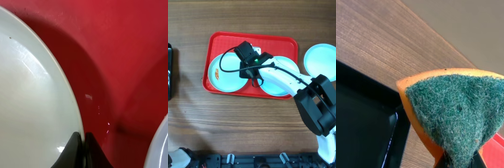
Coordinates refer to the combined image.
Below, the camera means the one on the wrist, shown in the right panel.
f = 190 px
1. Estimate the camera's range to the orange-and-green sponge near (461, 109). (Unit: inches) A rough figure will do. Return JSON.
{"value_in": 3}
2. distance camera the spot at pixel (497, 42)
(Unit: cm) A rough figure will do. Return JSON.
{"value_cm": 48}
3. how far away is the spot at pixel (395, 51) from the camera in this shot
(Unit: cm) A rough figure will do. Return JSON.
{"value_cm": 40}
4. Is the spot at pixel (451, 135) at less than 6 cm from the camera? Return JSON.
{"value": false}
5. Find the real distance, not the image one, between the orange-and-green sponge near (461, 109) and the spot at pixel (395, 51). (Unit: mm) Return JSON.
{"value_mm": 332}
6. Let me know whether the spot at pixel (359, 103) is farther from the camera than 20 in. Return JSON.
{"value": false}
